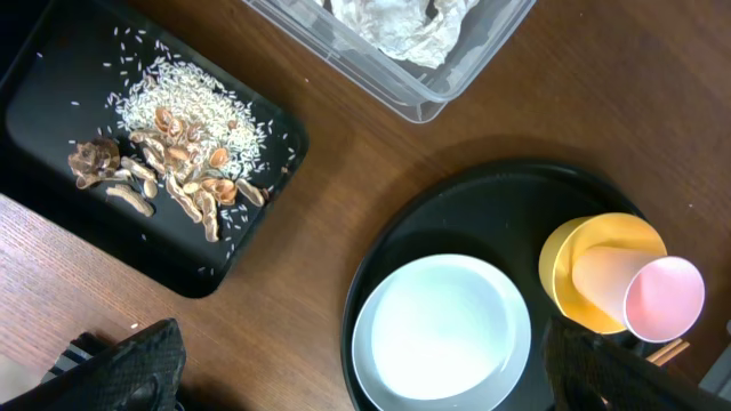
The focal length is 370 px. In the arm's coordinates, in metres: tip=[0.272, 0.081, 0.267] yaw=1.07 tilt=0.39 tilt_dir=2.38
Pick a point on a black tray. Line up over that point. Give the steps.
Black tray: pixel (57, 79)
Going straight down, the gripper lands at: (336, 217)
Error right in the picture ≈ -0.250 m
Error up in the picture ≈ 0.125 m
Picture right, in the arm's axes = (cos(yaw), sin(yaw)) = (cos(1.07), sin(1.07)) = (0.480, 0.877)
Picture up, in the arm's axes = (-sin(yaw), cos(yaw)) = (-0.877, 0.480)
Move = error right · picture right + error up · picture up = -0.250 · (0.480, 0.877) + 0.125 · (-0.877, 0.480) = (-0.230, -0.159) m
Goal = tip + move = (0.272, 0.081) + (-0.230, -0.159) = (0.042, -0.078) m
Length of the move = √((-0.230)² + (-0.159)²) = 0.280 m
Lined up already (within 0.02 m)? 0.280 ≥ 0.02, so no
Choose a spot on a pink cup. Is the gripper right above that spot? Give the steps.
Pink cup: pixel (643, 287)
Going straight down, the gripper lands at: (336, 217)
Error right in the picture ≈ 0.261 m
Error up in the picture ≈ -0.052 m
Picture right, in the arm's axes = (cos(yaw), sin(yaw)) = (cos(1.07), sin(1.07)) = (0.480, 0.877)
Picture up, in the arm's axes = (-sin(yaw), cos(yaw)) = (-0.877, 0.480)
Move = error right · picture right + error up · picture up = 0.261 · (0.480, 0.877) + (-0.052) · (-0.877, 0.480) = (0.171, 0.204) m
Goal = tip + move = (0.272, 0.081) + (0.171, 0.204) = (0.443, 0.285) m
Length of the move = √(0.171² + 0.204²) = 0.266 m
Lined up (within 0.02 m)? 0.266 ≥ 0.02, so no
